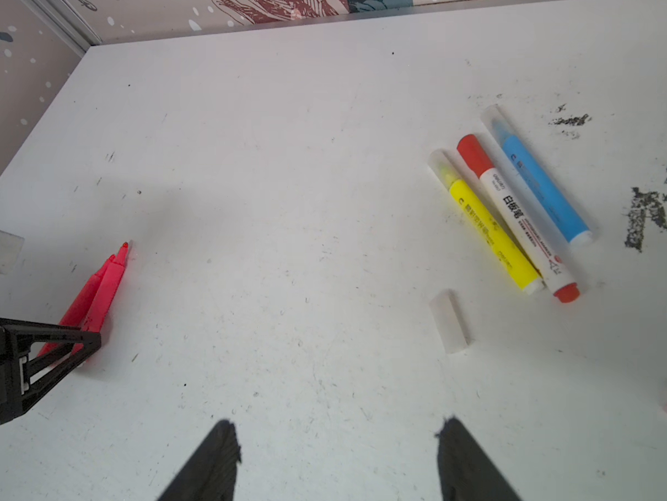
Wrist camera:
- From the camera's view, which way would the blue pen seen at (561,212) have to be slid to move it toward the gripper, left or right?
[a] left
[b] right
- a
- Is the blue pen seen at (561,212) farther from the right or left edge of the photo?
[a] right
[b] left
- b
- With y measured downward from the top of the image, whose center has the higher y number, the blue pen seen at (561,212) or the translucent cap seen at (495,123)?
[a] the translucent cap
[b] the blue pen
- b
